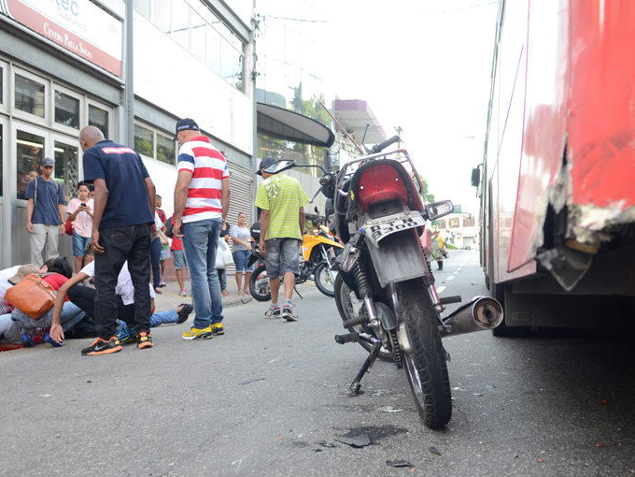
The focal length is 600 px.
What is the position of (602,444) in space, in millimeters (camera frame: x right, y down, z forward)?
(1061, 767, 2151)

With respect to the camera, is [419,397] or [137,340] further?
[137,340]

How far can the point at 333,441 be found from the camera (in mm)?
2402

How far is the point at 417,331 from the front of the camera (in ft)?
8.00

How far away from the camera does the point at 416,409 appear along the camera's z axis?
2.68 meters

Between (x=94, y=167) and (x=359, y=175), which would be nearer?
(x=359, y=175)

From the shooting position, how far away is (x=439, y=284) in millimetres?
11676

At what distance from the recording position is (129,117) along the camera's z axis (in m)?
12.1

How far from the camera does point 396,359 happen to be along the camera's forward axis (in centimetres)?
278

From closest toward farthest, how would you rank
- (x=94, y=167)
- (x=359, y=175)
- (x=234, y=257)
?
(x=359, y=175) < (x=94, y=167) < (x=234, y=257)

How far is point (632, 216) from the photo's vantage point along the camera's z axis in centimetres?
124

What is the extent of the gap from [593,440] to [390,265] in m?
1.05

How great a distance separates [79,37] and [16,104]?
201cm

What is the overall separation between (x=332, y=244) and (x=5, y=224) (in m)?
4.83

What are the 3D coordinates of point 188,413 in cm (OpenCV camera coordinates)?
(-63, 85, 296)

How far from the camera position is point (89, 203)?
9112 mm

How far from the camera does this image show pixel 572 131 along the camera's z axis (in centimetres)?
134

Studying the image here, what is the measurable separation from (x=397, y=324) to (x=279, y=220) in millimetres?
4223

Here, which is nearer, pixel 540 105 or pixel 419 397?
pixel 540 105

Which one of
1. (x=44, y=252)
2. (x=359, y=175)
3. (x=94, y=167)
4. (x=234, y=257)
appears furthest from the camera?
(x=234, y=257)

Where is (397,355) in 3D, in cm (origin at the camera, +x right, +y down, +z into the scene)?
(37, 54, 275)

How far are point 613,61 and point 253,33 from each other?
63.9 ft

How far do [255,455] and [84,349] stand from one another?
3104 mm
